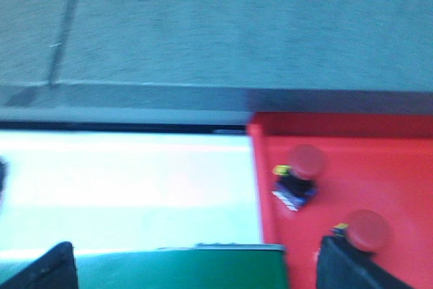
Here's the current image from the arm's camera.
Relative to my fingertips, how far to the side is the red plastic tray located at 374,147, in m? 0.217 meters right
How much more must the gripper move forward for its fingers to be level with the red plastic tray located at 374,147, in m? 0.338 meters
